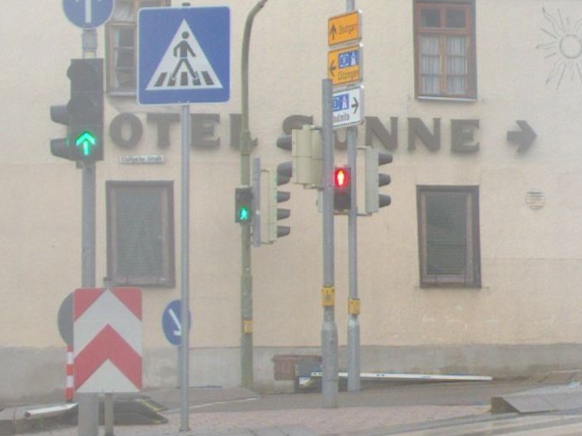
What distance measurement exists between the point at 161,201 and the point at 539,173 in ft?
20.5

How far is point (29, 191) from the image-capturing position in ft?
152

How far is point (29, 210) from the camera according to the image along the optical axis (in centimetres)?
4645

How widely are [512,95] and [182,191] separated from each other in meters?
5.70

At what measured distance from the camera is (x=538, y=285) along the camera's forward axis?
48.2 meters

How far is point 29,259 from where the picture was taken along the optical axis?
46.4 meters

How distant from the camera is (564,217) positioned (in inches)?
1906

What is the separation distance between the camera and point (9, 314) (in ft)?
152

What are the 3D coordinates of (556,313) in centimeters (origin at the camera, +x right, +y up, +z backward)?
(433, -155, -4826)

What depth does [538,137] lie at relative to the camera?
48324mm

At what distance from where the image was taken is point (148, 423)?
26.3m

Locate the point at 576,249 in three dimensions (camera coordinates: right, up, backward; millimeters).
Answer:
(4658, -510, -48394)

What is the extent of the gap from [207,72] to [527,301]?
26114 millimetres

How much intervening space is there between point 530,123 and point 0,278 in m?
9.02

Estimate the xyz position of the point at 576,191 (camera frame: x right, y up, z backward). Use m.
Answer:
(4.68, 0.43, -48.49)

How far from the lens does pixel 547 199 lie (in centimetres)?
4835
